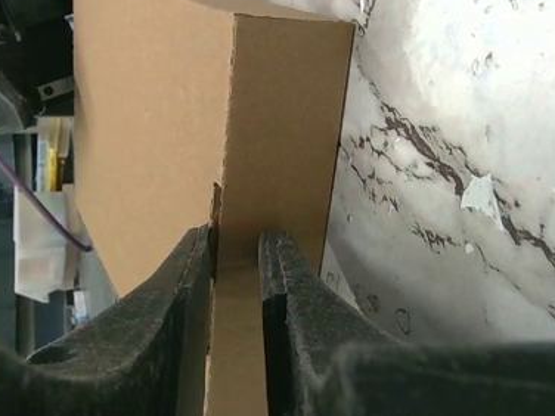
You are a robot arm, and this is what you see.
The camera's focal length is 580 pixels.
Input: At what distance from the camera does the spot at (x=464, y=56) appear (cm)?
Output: 10.4 cm
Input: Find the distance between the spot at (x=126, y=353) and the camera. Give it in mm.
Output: 73 mm
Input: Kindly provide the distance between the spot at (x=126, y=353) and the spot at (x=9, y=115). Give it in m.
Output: 0.235 m
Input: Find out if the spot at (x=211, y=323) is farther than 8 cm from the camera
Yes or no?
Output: yes
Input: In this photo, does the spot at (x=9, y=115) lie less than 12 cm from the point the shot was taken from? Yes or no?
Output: no
